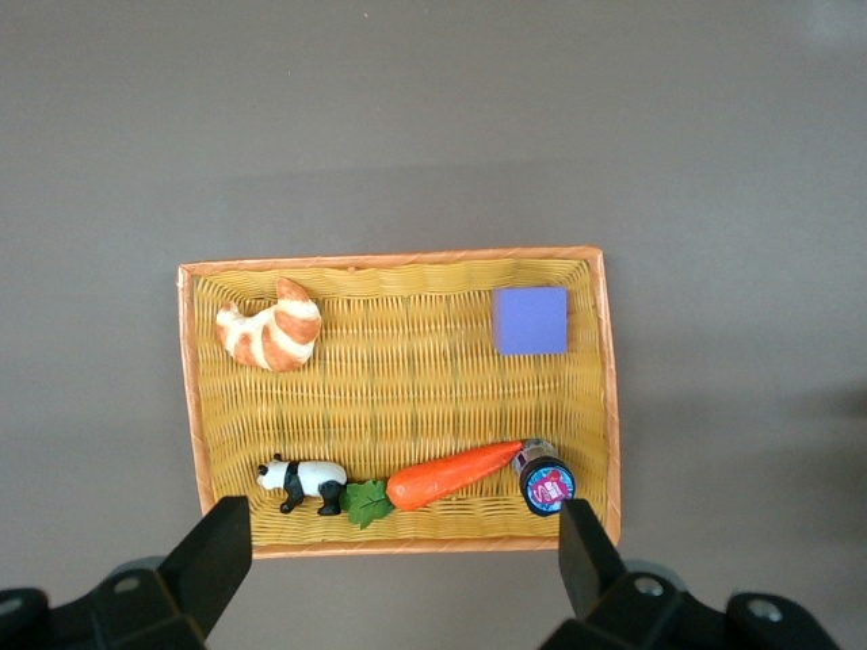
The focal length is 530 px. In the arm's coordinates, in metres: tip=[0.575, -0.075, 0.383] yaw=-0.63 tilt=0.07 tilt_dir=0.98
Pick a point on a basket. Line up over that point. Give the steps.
Basket: pixel (404, 385)
Where the gripper would land: (430, 383)
Gap right in the picture: about -0.027 m
Gap up in the picture: about -0.001 m
Picture right, in the arm's axes = (cos(yaw), sin(yaw)) = (cos(-0.63), sin(-0.63)) = (0.808, -0.589)
Picture up, in the arm's axes = (-sin(yaw), cos(yaw)) = (0.589, 0.808)
Move = gap right * picture right + gap up * picture up = -0.027 * (0.808, -0.589) + (-0.001) * (0.589, 0.808) = (-0.022, 0.015) m
Goal = tip + move = (0.575, -0.075) + (-0.022, 0.015) = (0.553, -0.060) m
Distance to move = sqrt((-0.022)^2 + 0.015^2) = 0.027 m
Lined up already (within 0.02 m)? 0.027 >= 0.02, so no
